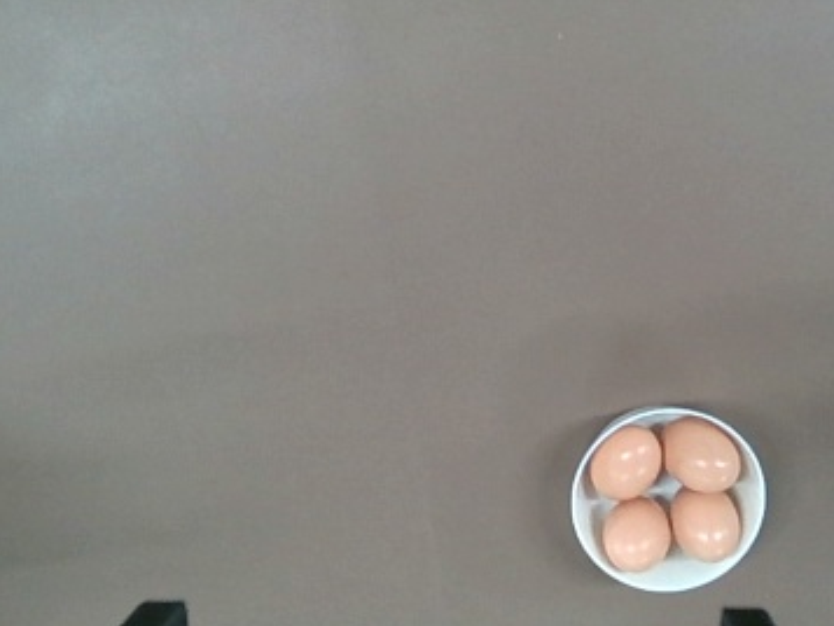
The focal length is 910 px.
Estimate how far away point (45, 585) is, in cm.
60.4
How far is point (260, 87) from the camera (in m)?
0.547
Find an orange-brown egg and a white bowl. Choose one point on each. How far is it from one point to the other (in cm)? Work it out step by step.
Orange-brown egg: pixel (706, 517), depth: about 54.3 cm
White bowl: pixel (680, 573), depth: about 56.1 cm
Difference across the image: about 4.1 cm
Depth difference = 56.1 - 54.3 = 1.8 cm
Distance = sqrt(difference across the image^2 + depth difference^2) = sqrt(4.1^2 + 1.8^2) = 4.5 cm
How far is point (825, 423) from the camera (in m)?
0.587
